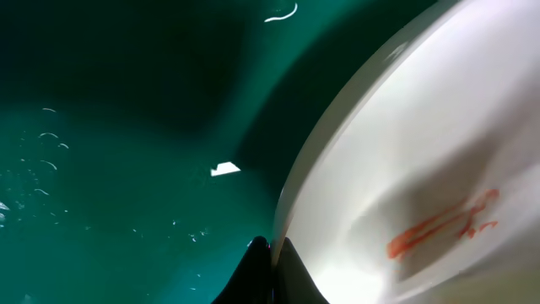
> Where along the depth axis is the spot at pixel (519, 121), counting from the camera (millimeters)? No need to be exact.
123
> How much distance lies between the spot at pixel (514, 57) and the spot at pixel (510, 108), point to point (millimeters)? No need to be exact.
24
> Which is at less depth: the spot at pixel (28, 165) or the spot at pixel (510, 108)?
spot at pixel (28, 165)
